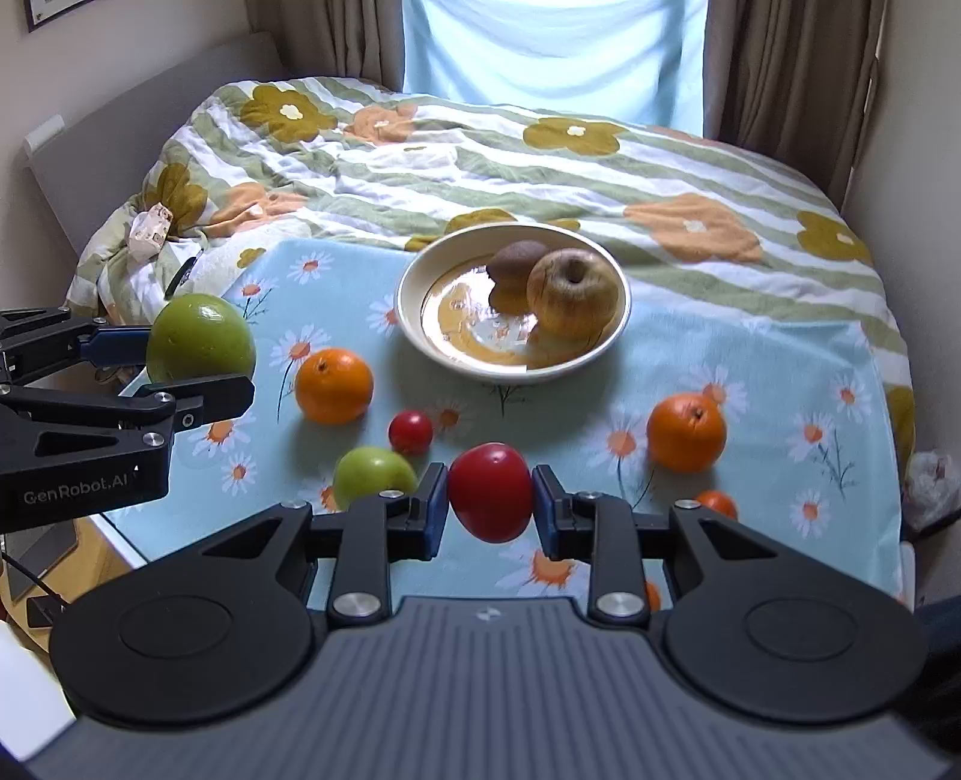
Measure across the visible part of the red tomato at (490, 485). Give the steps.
Real size ≈ 3.1 cm
Opposite edges: (490, 443), (490, 542)
Apparent size = 542 − 443 = 99 px
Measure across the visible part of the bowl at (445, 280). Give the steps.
Real size ≈ 19.8 cm
Opposite edges: (395, 294), (629, 312)
Apparent size = √((629 − 395)² + (312 − 294)²) = 235 px
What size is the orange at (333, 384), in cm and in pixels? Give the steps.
Real size ≈ 5.7 cm
Opposite edges: (333, 348), (333, 424)
Apparent size = 424 − 348 = 76 px
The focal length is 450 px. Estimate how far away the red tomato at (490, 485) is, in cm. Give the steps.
Depth = focal length × real size ÷ apparent size = 450 × 3.1 ÷ 99 = 14.1 cm
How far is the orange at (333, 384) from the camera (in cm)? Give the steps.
Depth = focal length × real size ÷ apparent size = 450 × 5.7 ÷ 76 = 33.8 cm
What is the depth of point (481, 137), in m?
1.068
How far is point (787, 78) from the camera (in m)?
0.926
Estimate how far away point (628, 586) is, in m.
0.062
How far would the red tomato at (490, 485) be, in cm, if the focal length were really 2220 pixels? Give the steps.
Depth = focal length × real size ÷ apparent size = 2220 × 3.1 ÷ 99 = 69.5 cm
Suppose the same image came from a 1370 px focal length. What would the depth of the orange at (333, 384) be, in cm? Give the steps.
Depth = focal length × real size ÷ apparent size = 1370 × 5.7 ÷ 76 = 102.8 cm
